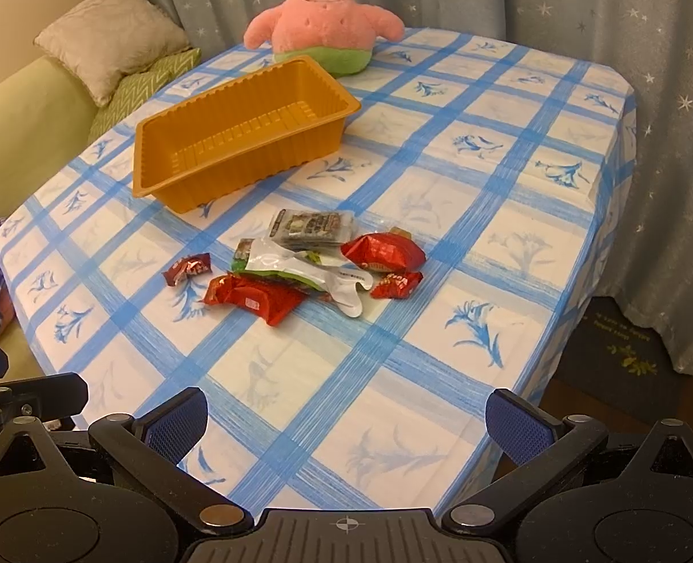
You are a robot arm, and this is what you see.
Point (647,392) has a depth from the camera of 0.925m.
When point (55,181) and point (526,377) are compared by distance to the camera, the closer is point (526,377).
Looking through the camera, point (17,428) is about 0.066m away.
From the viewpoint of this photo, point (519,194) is 0.412m away.
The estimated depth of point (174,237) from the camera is 0.461m.
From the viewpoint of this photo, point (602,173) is 0.420m away.
